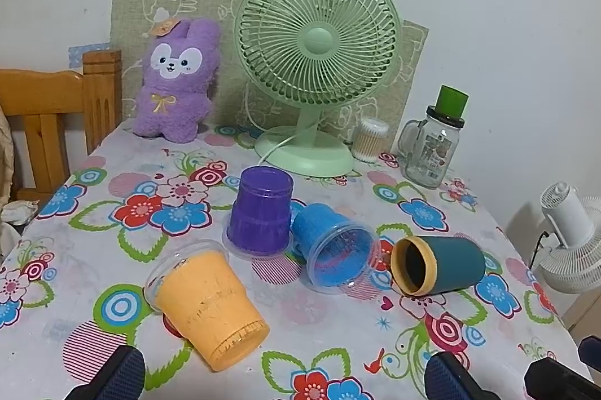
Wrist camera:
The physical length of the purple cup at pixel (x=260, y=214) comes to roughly 9.3 cm.
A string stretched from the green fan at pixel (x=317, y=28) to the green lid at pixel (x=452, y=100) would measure 28.7 cm.
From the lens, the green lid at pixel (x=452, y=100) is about 50.2 cm away.
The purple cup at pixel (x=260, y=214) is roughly 5.9 cm across.
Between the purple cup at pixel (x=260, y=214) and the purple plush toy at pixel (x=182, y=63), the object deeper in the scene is the purple plush toy.
